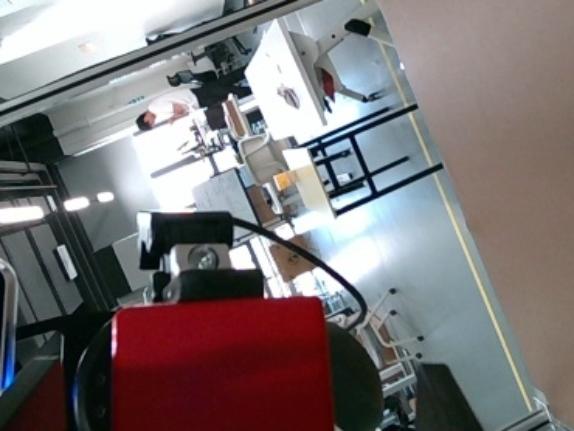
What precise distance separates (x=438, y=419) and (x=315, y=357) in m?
0.031

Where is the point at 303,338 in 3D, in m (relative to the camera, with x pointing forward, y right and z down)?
(0.149, 0.004, 0.029)

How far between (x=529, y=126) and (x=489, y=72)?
0.412 ft

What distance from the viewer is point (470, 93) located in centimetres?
116.0

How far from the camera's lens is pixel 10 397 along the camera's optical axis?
13.2 cm

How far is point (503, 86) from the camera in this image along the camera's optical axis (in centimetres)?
103.9

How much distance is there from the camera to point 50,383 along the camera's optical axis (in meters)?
0.147

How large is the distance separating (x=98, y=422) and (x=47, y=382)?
0.245ft

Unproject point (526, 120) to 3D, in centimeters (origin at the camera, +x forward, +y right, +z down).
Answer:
(101.9, 41.2, -16.5)

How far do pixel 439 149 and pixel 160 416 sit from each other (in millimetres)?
1358

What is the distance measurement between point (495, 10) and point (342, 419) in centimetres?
87.1

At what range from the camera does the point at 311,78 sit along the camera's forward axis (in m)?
2.582

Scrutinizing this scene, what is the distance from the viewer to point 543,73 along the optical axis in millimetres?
912

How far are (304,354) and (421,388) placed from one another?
0.092 ft

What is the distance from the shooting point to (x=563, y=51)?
0.844 metres

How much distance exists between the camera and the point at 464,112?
1.224 metres

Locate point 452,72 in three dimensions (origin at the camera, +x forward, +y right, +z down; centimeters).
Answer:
(118.9, 33.4, -29.1)

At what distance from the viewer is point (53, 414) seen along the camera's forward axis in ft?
0.486
